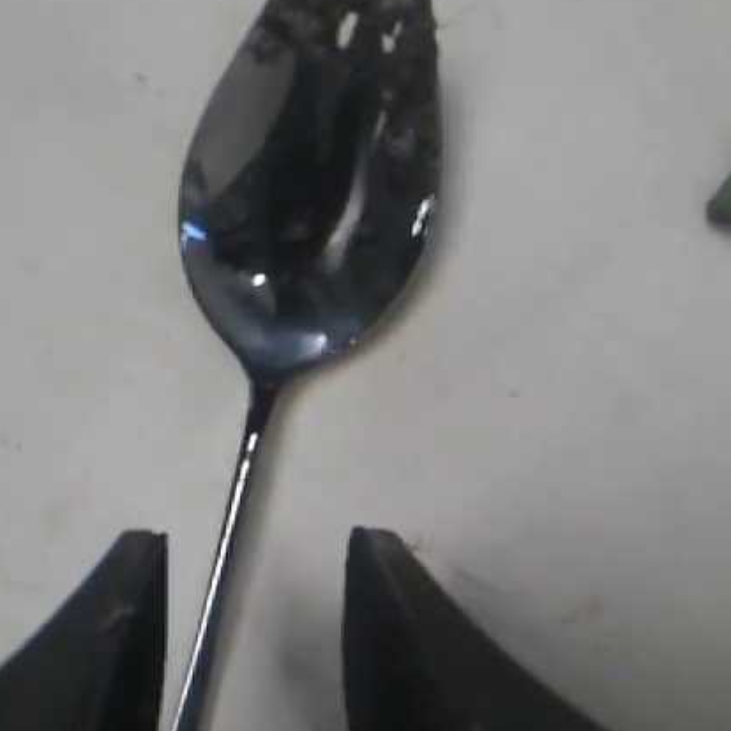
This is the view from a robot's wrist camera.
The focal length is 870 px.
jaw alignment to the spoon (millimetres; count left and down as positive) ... -8, -47
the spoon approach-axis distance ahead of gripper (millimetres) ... 33
